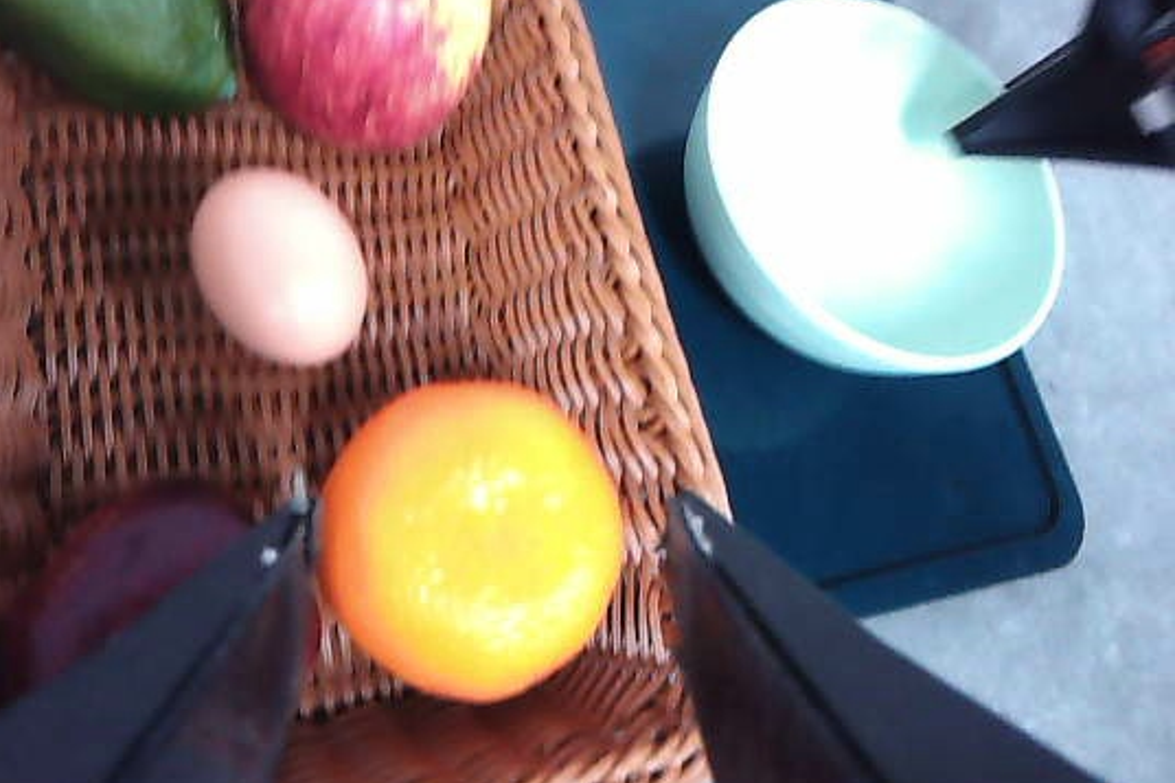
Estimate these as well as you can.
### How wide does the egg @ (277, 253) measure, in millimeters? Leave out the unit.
57

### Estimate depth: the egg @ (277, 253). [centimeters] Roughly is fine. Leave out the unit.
26

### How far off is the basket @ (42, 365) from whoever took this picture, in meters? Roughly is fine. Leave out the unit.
0.27

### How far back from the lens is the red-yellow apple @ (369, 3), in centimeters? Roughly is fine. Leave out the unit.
26

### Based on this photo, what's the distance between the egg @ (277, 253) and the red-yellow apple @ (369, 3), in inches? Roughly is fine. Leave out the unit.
3

